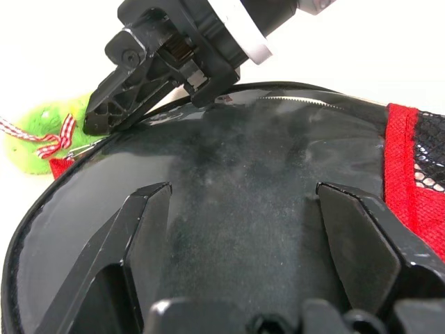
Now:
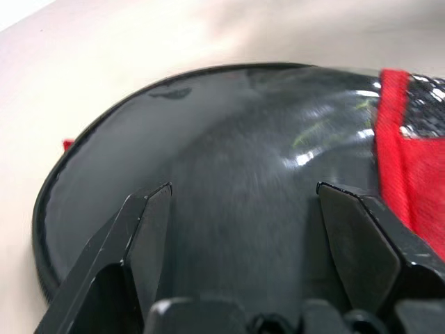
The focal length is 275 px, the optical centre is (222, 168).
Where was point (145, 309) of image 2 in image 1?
on the gripper
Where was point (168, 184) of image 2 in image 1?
on the gripper
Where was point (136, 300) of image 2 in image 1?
on the gripper
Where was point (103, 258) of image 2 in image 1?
on the gripper
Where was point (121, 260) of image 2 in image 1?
on the gripper
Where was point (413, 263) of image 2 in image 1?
on the gripper
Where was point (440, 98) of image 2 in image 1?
out of view
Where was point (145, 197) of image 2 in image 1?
on the gripper
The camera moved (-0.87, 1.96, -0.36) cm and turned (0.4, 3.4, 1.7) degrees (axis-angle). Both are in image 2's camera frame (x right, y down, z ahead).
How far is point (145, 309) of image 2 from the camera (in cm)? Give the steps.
Same point in image 1: it moves with the camera, so can't triangulate
Depth by eye ≈ 6.4 cm
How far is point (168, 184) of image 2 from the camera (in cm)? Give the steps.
Same point in image 1: it moves with the camera, so can't triangulate
Depth by eye ≈ 11.0 cm
